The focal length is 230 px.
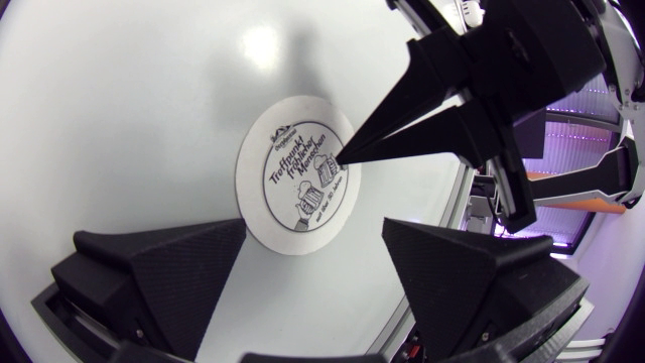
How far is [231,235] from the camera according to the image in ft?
0.307

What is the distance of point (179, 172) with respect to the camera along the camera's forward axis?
0.092 m

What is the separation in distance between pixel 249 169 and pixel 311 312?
0.125 m

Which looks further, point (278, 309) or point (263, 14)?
point (278, 309)

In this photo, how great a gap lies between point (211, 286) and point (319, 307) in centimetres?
12.0

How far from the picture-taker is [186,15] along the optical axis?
84 mm

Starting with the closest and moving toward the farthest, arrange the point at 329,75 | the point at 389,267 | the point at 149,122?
the point at 149,122 → the point at 329,75 → the point at 389,267

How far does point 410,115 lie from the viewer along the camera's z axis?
0.107 meters

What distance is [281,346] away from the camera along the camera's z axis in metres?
0.136

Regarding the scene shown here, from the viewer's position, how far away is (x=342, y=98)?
0.526ft

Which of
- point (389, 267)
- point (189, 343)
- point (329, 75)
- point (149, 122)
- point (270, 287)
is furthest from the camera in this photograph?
point (389, 267)

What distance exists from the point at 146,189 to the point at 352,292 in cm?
18.9

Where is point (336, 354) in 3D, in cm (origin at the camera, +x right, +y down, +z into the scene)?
(2.7, 20.9, 18.6)

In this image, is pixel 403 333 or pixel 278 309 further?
pixel 403 333

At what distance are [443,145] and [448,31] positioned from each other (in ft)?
0.196

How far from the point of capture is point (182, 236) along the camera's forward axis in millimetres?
63

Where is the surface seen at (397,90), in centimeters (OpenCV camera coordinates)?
(4.3, -3.6, 10.4)

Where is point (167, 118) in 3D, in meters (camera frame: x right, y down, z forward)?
(-0.064, -0.020, 0.087)

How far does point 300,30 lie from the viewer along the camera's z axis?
0.431 ft

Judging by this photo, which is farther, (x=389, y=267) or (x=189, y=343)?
(x=389, y=267)

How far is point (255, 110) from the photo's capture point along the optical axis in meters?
0.116

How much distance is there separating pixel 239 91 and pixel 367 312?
0.250 meters
